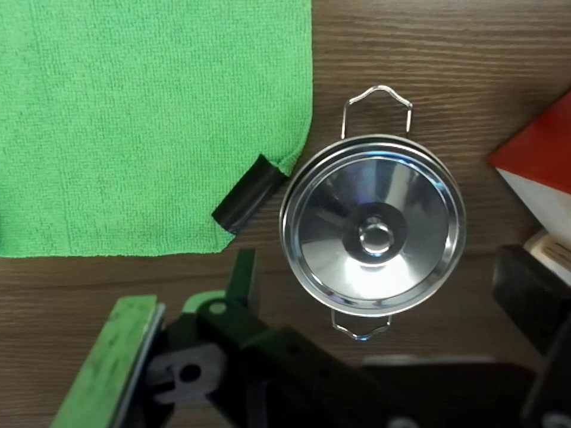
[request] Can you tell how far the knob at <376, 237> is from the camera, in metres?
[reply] Around 0.243 m.
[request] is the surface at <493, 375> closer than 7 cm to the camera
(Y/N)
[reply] N.
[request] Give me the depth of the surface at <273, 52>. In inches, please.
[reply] Around 9.9 in.
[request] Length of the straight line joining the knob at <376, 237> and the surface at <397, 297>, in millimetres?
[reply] roughly 37 mm
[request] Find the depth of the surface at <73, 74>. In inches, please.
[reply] About 10.0 in from the camera.
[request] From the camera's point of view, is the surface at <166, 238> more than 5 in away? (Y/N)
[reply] Y.
